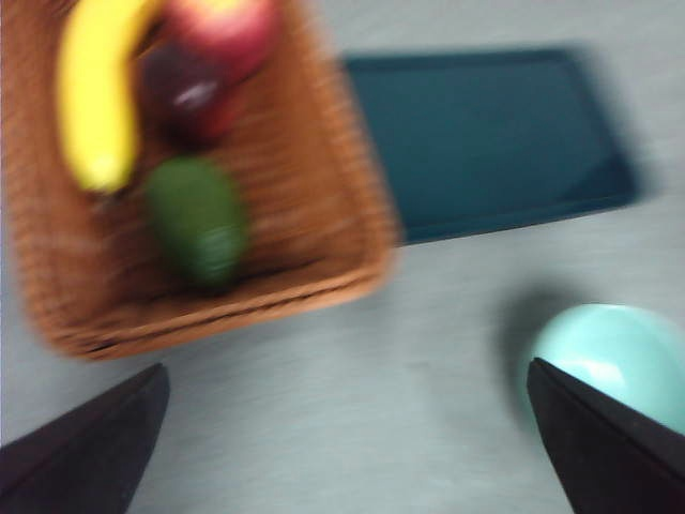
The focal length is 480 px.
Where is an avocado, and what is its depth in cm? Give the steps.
Location: (198, 220)
Edges: (171, 160), (228, 280)
Size in the image = √((228 − 171)² + (280 − 160)²) = 133 px
Real size ≈ 7.8 cm
Depth = focal length × real size ÷ size in the image = 480 × 7.8 ÷ 133 = 28.2 cm
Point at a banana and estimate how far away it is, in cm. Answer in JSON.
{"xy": [97, 90], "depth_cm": 28.6}
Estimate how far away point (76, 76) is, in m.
0.285
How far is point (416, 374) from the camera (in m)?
0.326
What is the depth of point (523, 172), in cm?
38.9
